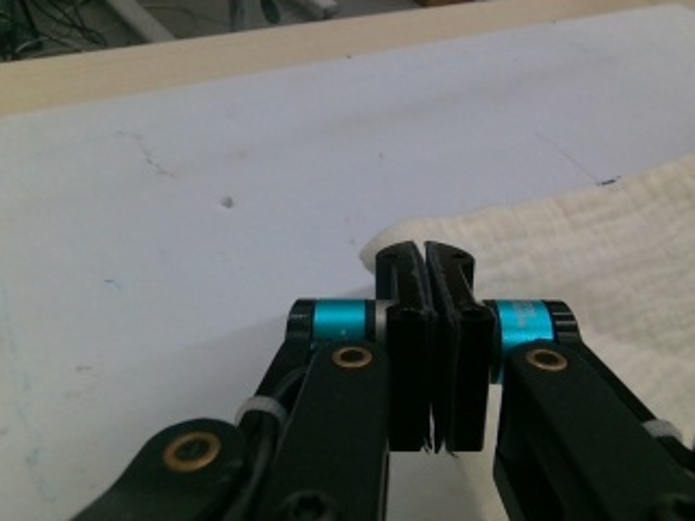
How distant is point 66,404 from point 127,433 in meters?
0.022

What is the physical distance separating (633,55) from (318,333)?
0.425m

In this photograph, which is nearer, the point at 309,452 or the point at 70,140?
the point at 309,452

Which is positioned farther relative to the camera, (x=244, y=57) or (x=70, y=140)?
(x=244, y=57)

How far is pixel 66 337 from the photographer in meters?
0.170

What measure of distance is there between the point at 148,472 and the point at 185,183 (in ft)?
0.608

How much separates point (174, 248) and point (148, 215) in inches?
0.87

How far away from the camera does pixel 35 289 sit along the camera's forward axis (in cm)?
18.0

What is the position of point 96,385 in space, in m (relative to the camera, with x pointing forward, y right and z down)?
(0.160, -0.083, 0.041)

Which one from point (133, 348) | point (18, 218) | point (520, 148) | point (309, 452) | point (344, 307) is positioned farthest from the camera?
point (520, 148)

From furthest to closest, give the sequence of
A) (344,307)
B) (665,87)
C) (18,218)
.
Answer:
(665,87) → (18,218) → (344,307)

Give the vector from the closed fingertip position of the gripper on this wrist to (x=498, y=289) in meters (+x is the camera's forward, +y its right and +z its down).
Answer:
(0.085, 0.049, 0.005)

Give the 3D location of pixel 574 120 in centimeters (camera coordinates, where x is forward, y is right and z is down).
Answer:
(30.3, 15.1, -9.3)

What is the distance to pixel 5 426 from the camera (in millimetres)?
150

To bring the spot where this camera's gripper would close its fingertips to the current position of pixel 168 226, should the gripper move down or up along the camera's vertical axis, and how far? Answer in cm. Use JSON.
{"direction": "up", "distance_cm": 2.2}

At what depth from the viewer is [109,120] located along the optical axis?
242 millimetres

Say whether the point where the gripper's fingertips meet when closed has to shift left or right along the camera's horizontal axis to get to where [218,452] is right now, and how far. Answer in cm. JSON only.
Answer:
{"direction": "left", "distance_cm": 3.2}

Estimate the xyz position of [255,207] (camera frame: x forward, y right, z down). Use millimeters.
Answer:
(219, -42, -24)

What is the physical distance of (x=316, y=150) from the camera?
24.9cm

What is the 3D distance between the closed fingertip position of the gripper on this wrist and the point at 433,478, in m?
0.078

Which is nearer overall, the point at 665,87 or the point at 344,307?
the point at 344,307

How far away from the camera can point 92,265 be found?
7.43 inches

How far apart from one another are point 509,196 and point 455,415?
0.189 meters

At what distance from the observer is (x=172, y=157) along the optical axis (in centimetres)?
23.2

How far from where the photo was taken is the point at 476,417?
0.264 feet

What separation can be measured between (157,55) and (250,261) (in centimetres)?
16.8

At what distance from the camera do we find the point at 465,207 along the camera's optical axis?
0.237 m
